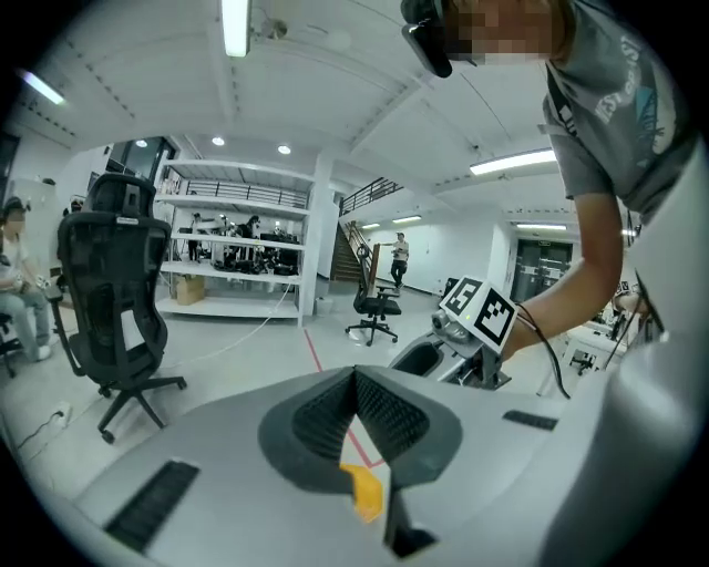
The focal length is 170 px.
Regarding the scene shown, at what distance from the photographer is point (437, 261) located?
15.579 feet

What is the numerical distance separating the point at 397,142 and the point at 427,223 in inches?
133.38

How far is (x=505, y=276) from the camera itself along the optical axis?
4.113m

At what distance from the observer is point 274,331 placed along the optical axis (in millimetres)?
1874

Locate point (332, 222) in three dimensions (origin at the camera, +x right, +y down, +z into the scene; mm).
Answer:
(-617, -1846, 4685)

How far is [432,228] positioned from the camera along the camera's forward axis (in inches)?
193.13

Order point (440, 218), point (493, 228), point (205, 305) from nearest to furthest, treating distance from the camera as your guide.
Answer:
1. point (205, 305)
2. point (493, 228)
3. point (440, 218)

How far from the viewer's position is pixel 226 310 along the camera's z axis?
5.844 ft

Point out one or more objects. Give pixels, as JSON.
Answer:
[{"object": "bin", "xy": [367, 491]}]

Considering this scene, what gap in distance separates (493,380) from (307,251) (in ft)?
7.107

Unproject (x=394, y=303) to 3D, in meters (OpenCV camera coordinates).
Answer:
(0.564, 0.264, 2.250)

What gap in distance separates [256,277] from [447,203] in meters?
4.486

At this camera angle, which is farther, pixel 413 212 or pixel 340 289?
pixel 413 212

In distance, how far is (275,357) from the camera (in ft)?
4.626

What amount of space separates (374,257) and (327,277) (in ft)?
5.681

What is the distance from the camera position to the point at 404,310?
3695 millimetres

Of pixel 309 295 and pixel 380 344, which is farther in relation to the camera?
pixel 309 295

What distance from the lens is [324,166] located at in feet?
7.596
